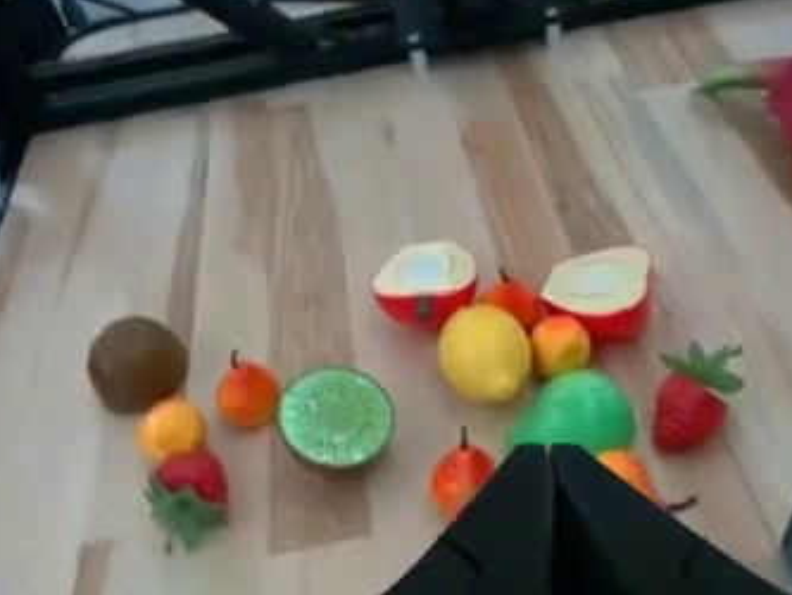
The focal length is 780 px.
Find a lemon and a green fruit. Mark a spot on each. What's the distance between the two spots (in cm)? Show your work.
Lemon: pixel (486, 353), depth ≈ 35.6 cm
Green fruit: pixel (574, 410), depth ≈ 34.5 cm
Gap in the image plane ≈ 4.6 cm
Depth gap = 35.6 - 34.5 = 1.1 cm
Straight-line distance = √(gap in the image plane² + depth gap²) = √(4.6² + 1.1²) = 4.7 cm
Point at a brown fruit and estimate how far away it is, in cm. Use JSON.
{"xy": [136, 360], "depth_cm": 38.7}
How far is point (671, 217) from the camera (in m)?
0.45
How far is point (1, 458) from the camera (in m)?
0.39
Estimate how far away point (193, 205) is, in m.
0.51
